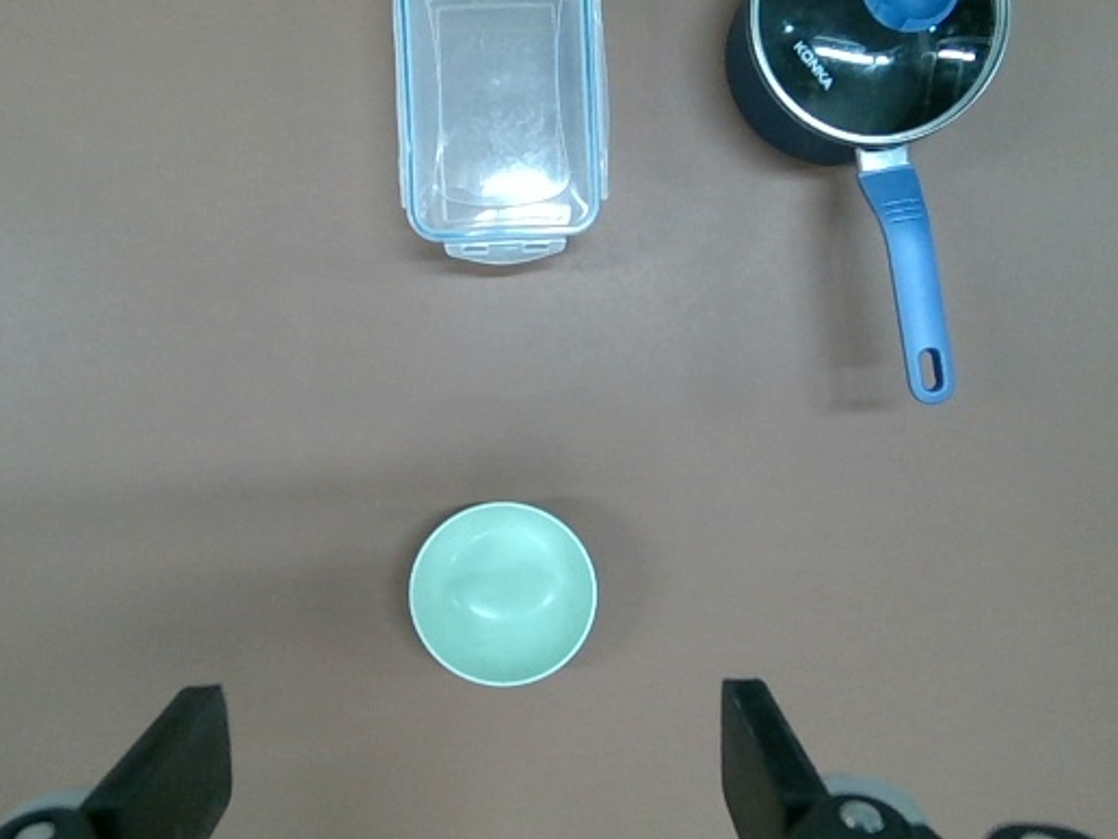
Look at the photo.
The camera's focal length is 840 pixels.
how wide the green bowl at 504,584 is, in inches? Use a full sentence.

The width across the green bowl at 504,584 works out to 5.4 inches.

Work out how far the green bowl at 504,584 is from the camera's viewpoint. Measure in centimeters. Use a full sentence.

The camera sees the green bowl at 504,584 at a depth of 63.5 centimeters.

